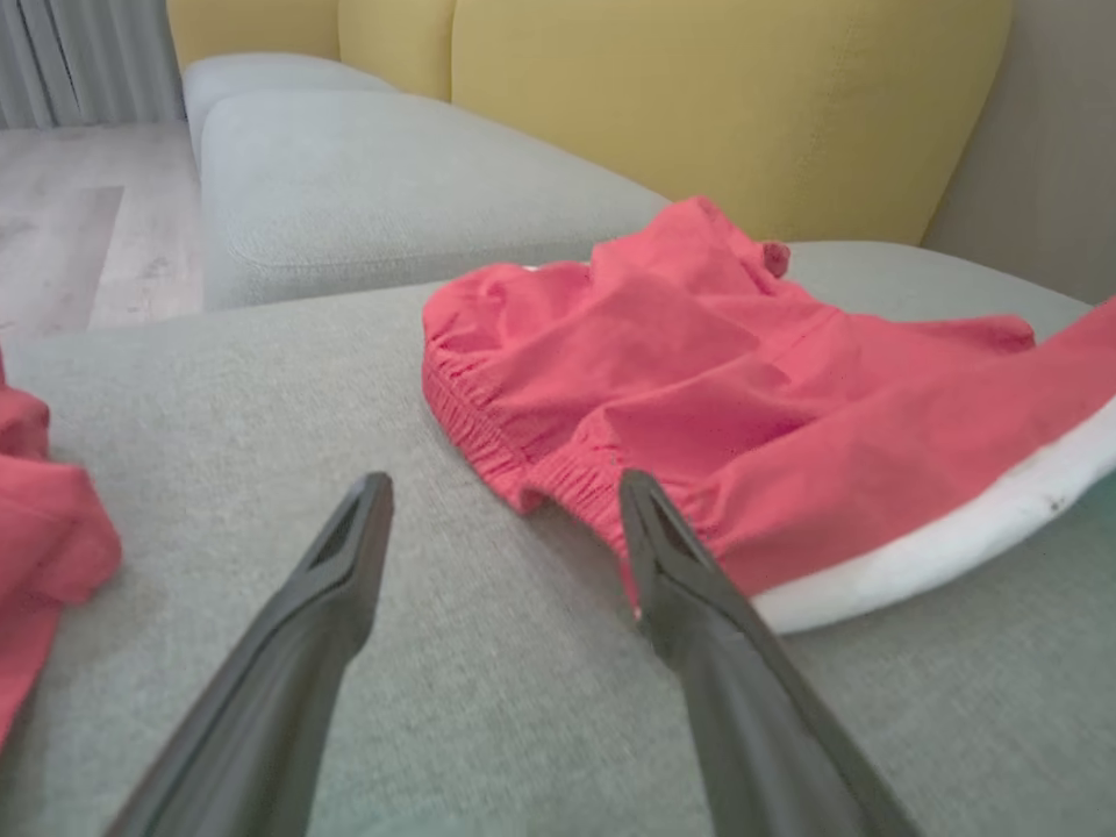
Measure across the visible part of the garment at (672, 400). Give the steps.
Physical span ≈ 22.1 cm
Endpoints: (424, 351), (1091, 483)
Apparent span = √((1091 − 424)² + (483 − 351)²) = 680 px
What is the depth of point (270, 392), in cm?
23.7
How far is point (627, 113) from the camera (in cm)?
85.2
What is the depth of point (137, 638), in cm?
14.4
